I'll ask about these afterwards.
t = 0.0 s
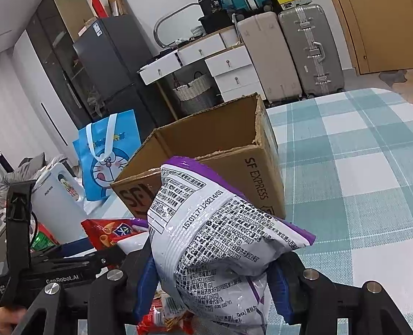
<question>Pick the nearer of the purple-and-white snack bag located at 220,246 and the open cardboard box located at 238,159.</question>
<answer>purple-and-white snack bag</answer>
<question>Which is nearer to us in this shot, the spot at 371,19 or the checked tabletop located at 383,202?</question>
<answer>checked tabletop located at 383,202</answer>
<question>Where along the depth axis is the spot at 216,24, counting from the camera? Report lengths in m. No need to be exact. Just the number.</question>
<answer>1.9</answer>
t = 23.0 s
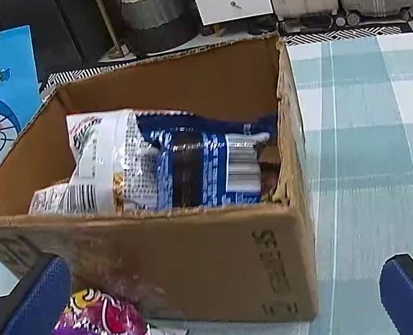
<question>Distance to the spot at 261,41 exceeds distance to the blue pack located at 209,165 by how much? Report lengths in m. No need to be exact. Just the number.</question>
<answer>0.1</answer>
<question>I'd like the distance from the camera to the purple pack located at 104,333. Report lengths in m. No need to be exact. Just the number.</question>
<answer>0.2</answer>
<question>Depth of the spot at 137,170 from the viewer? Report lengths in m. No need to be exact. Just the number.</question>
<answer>0.2</answer>
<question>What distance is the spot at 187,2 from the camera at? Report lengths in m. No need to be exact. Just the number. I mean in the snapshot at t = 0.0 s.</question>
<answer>2.2</answer>
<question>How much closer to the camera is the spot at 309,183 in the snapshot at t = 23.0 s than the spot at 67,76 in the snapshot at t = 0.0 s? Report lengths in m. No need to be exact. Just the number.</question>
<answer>2.5</answer>
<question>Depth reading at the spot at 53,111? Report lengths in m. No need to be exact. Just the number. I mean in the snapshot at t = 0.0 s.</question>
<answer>3.3</answer>
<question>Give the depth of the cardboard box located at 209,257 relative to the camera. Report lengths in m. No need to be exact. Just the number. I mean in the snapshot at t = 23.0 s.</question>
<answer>0.2</answer>
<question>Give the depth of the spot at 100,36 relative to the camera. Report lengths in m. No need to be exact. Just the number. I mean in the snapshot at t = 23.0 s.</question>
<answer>2.7</answer>
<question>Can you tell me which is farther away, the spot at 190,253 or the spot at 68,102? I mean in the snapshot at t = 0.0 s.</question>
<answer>spot at 68,102</answer>
